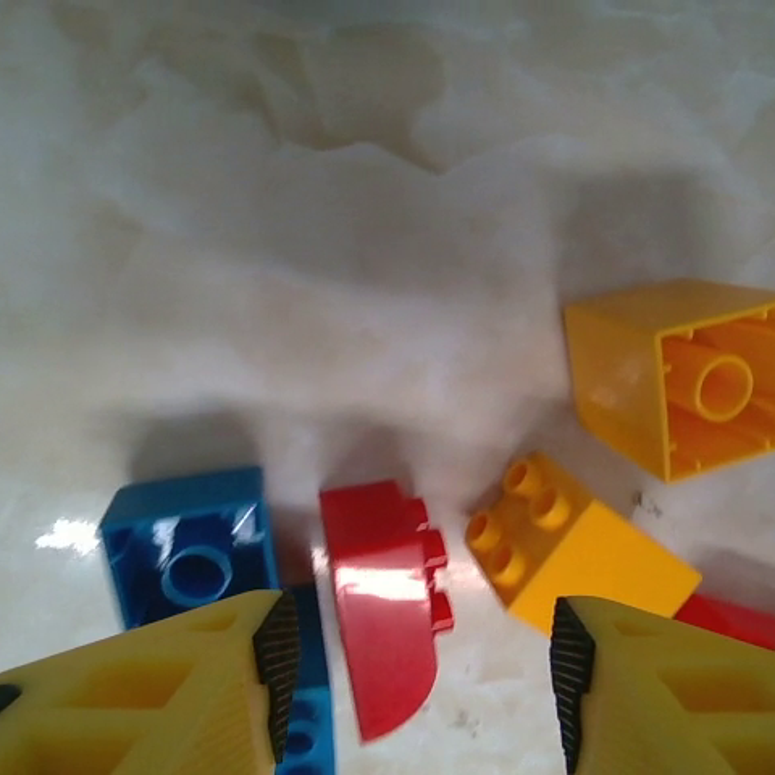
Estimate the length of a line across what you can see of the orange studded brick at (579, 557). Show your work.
True size ≈ 3.1 cm
Edges: (529, 624), (614, 512)
Size in pixels = √((614 - 529)² + (624 - 512)²) = 141 px
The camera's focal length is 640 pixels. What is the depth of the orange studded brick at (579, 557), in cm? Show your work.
Depth = focal length × true size / size in pixels = 640 × 3.1 / 141 = 14.1 cm
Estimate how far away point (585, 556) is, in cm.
13.8
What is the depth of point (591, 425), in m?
0.154
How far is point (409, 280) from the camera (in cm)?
14.5
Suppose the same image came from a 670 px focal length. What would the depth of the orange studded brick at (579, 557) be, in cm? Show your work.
Depth = focal length × true size / size in pixels = 670 × 3.1 / 141 = 14.7 cm
